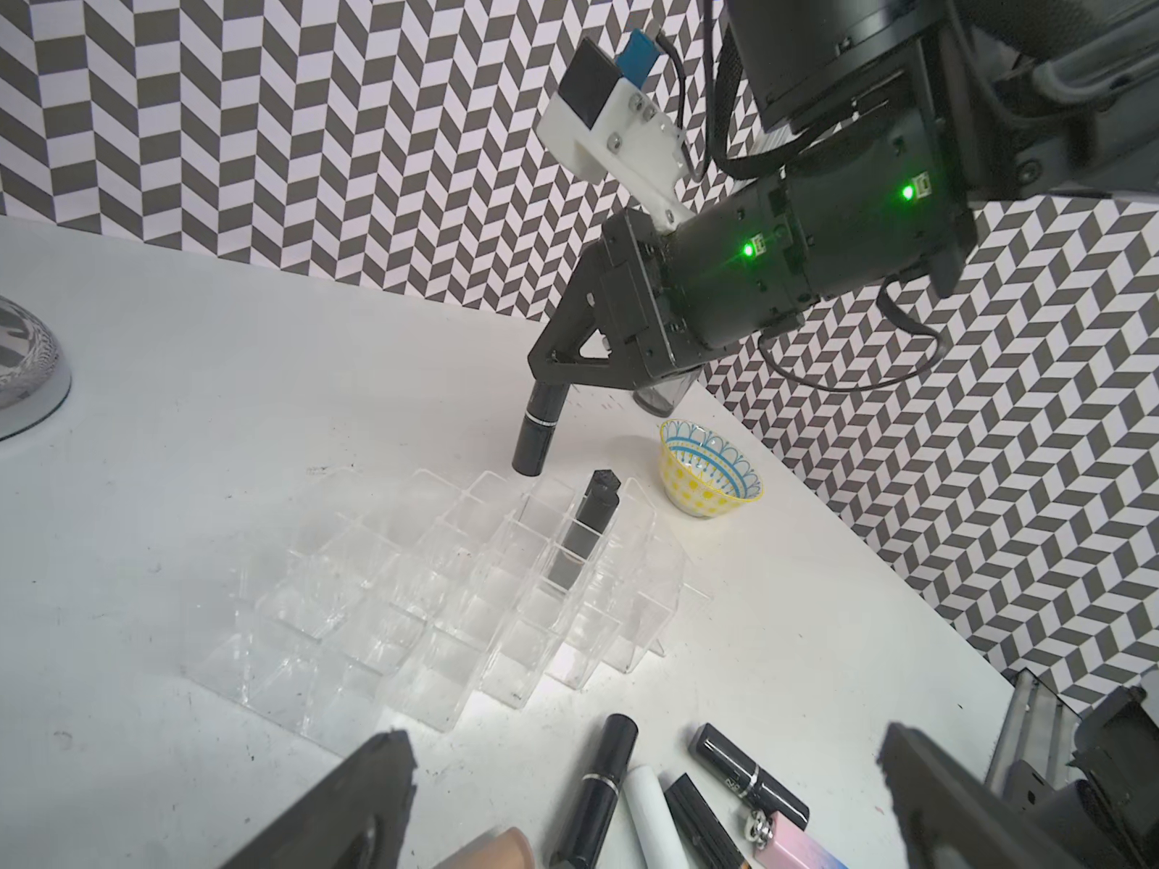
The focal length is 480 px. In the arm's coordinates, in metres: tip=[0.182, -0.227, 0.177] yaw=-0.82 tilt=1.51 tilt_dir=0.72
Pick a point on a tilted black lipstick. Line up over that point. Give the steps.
Tilted black lipstick: at (533, 436)
Going straight down, the gripper lands: below the picture
Error right in the picture ~ -0.030 m
Error up in the picture ~ 0.223 m
Picture right, in the arm's axes = (cos(yaw), sin(yaw)) = (cos(-0.82), sin(-0.82)) = (0.682, -0.731)
Picture up, in the arm's axes = (-sin(yaw), cos(yaw)) = (0.731, 0.682)
Move = error right * picture right + error up * picture up = -0.030 * (0.682, -0.731) + 0.223 * (0.731, 0.682) = (0.143, 0.174) m
New position = tip + move = (0.182, -0.227) + (0.143, 0.174) = (0.325, -0.053) m
Distance to move = sqrt(0.143**2 + 0.174**2) = 0.225 m
Lined up before the move (within 0.02 m)? 0.225 >= 0.02, so no
